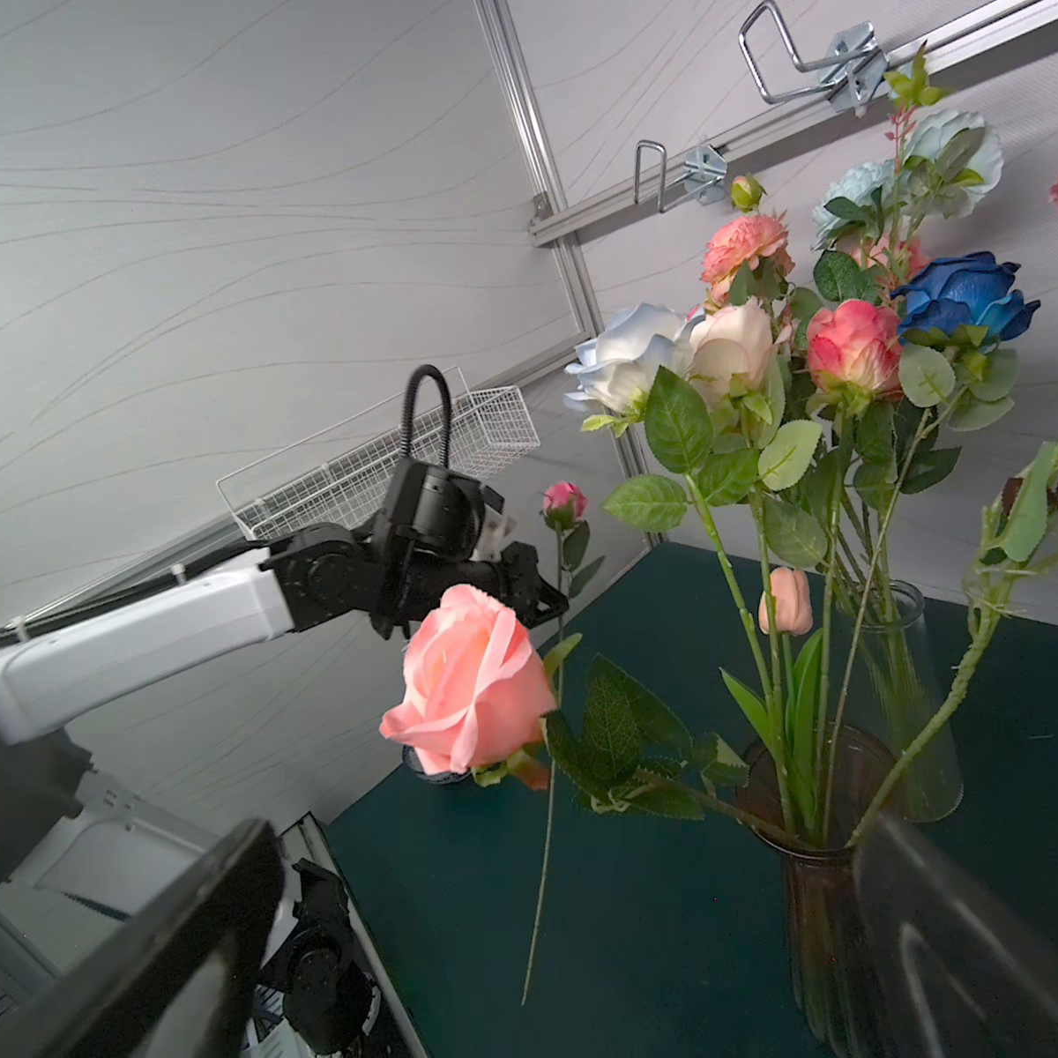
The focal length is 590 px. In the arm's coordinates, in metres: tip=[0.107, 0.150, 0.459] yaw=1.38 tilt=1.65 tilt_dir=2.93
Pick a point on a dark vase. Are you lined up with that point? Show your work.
Dark vase: pixel (825, 915)
Where the gripper would land if lowered vertically: below the image
Error right in the image ≈ 0.070 m
Error up in the image ≈ 0.191 m
Image right, in the arm's axes = (cos(yaw), sin(yaw)) = (cos(1.38), sin(1.38)) = (0.190, 0.982)
Image up, in the arm's axes = (-sin(yaw), cos(yaw)) = (-0.982, 0.190)
Move = error right * image right + error up * image up = 0.070 * (0.190, 0.982) + 0.191 * (-0.982, 0.190) = (-0.174, 0.105) m
Goal = tip + move = (0.107, 0.150) + (-0.174, 0.105) = (-0.067, 0.255) m
Distance to move = sqrt((-0.174)^2 + 0.105^2) = 0.203 m
Lined up (within 0.02 m)? 0.203 >= 0.02, so no
